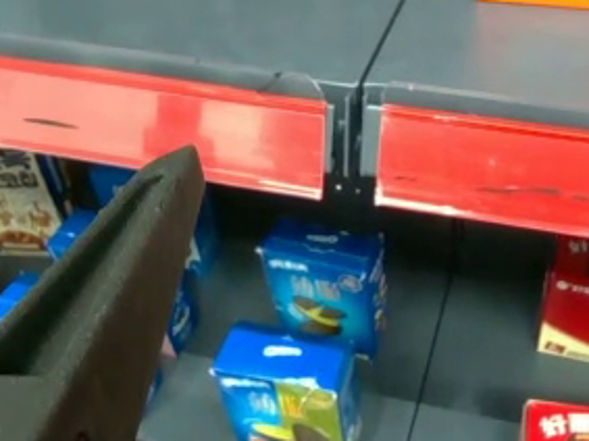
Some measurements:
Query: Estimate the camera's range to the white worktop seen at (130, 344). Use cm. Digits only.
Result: Can't see any white worktop
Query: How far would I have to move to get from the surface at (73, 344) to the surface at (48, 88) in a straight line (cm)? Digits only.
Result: 25.5
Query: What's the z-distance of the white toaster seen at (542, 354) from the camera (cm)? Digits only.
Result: Not in view
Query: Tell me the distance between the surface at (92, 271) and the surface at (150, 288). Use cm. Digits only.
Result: 0.9
